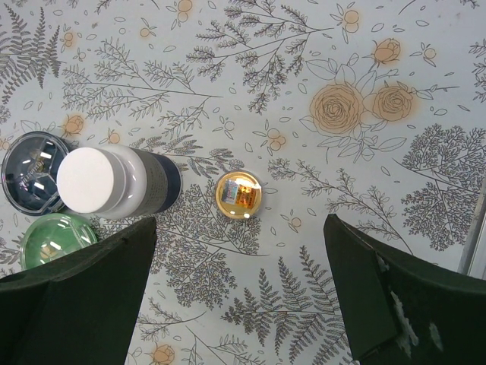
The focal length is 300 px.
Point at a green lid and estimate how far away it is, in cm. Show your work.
Position in the image: (55, 236)
Edges: (21, 249), (88, 221)
Size in the image = √((88 − 21)² + (249 − 221)²) = 73 px
Real size ≈ 6.5 cm
Distance = focal length × real size / size in the image = 300 × 6.5 / 73 = 26.7 cm
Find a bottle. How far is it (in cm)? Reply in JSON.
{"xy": [112, 182], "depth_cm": 16.8}
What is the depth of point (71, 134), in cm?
27.4
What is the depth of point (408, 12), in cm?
21.9
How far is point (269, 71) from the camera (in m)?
0.24
